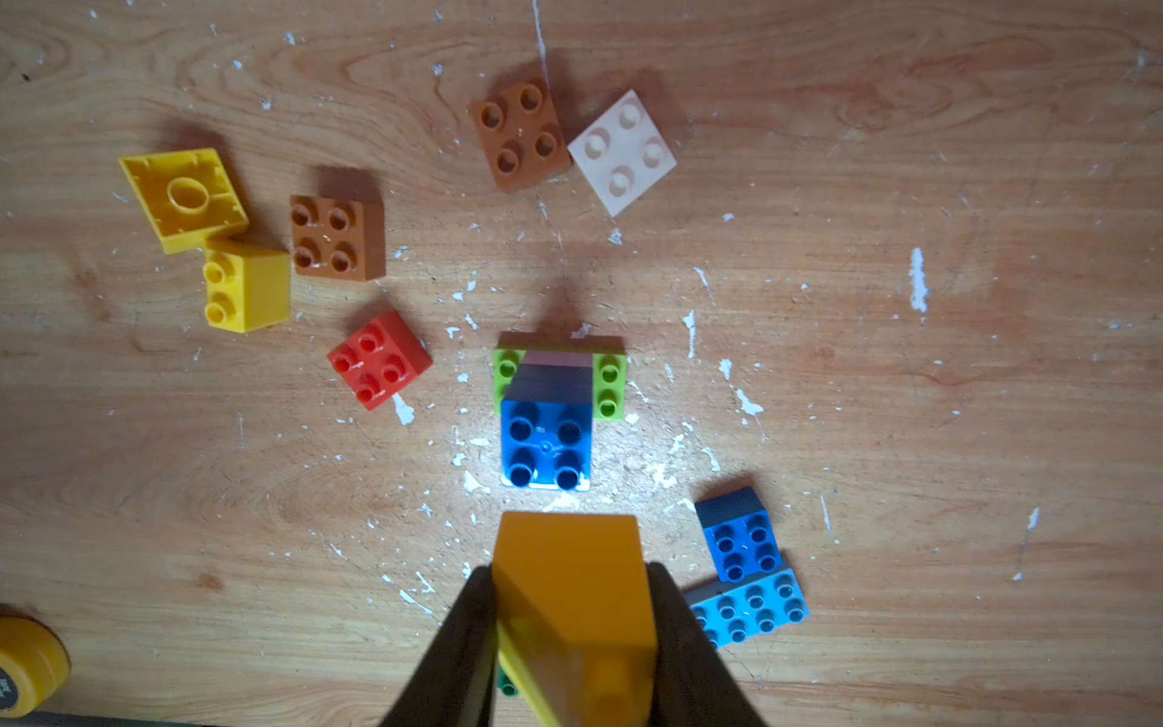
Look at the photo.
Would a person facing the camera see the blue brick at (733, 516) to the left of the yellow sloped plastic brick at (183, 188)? Yes.
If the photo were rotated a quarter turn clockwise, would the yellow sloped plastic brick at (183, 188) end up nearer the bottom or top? Top.
